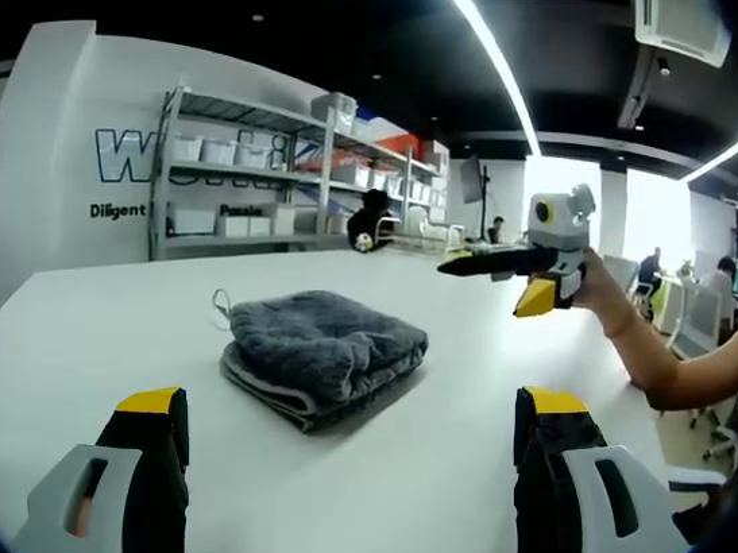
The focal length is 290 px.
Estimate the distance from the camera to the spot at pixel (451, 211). 6.01 metres
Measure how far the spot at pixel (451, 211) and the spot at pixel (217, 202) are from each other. 4.93 metres
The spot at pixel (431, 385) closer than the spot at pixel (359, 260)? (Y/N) Y
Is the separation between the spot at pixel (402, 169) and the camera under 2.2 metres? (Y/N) N
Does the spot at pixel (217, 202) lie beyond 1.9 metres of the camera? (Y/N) Y
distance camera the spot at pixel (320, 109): 2.70 metres
